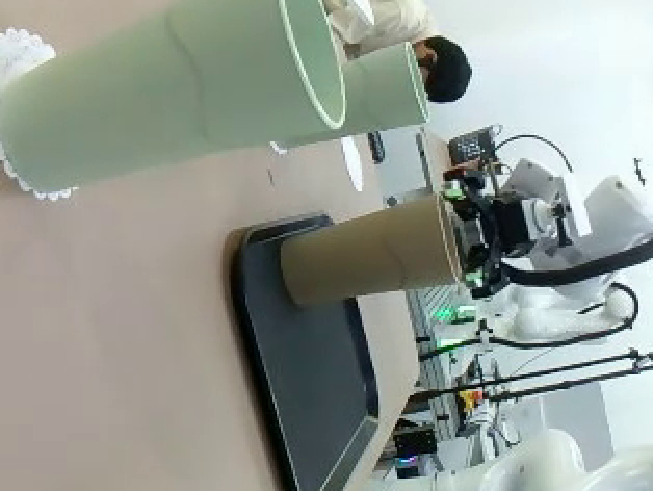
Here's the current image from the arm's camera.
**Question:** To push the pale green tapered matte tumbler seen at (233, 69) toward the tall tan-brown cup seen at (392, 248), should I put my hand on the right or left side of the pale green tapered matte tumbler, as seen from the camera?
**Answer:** left

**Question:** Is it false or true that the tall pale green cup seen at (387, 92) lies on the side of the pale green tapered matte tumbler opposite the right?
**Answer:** false

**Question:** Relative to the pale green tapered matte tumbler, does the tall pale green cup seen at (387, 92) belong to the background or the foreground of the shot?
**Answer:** the background

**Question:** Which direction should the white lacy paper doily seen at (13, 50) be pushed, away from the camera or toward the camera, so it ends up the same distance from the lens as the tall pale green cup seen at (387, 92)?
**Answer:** away from the camera

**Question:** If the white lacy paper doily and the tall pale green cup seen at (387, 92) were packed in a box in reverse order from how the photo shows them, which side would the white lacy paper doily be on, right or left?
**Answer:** right

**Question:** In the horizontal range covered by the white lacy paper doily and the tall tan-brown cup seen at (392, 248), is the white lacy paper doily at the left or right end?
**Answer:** left

